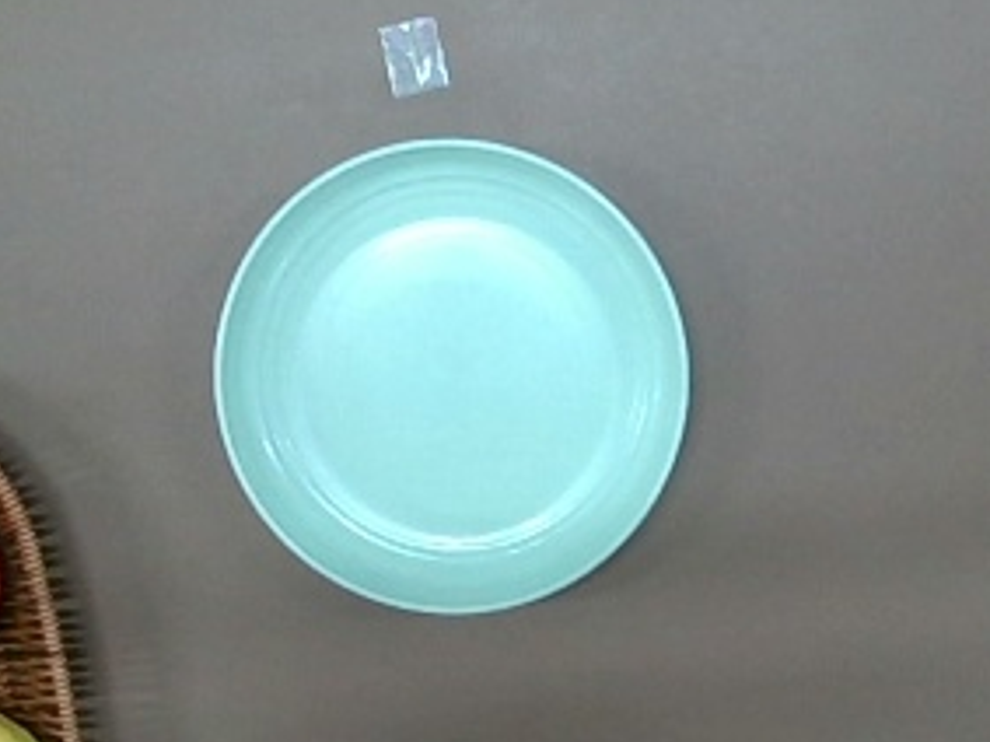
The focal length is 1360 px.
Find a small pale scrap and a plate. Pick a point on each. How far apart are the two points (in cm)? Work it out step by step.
Small pale scrap: pixel (414, 40), depth: about 56.7 cm
Plate: pixel (453, 355), depth: about 58.0 cm
Gap in the image plane: about 13.2 cm
Depth gap = 58.0 - 56.7 = 1.3 cm
Total distance = sqrt(gap in the image plane^2 + depth gap^2) = sqrt(13.2^2 + 1.3^2) = 13.3 cm
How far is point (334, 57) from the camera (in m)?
0.570
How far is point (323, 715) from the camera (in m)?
0.609
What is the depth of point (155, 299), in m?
0.586
